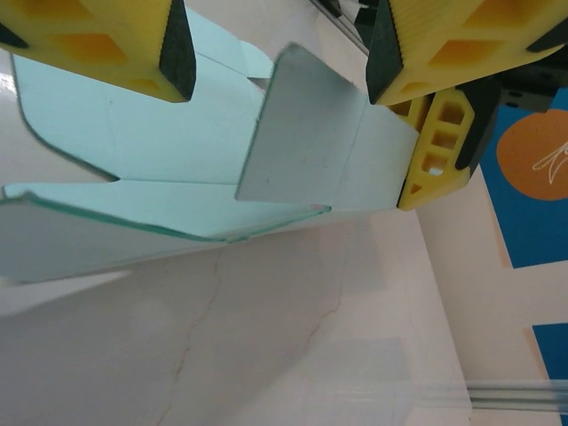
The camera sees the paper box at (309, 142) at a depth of nine centimetres.
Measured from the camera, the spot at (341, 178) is eleven centimetres away.
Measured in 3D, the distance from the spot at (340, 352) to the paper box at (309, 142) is twenty-seven centimetres.
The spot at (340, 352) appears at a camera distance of thirty-one centimetres.
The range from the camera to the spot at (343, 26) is sixty-two centimetres.
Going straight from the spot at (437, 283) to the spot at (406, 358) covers thirty-three centimetres.
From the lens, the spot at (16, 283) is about thirteen centimetres away.
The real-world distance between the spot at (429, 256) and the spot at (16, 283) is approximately seventy-three centimetres.
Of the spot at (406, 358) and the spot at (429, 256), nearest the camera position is the spot at (406, 358).
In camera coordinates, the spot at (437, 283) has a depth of seventy-three centimetres.
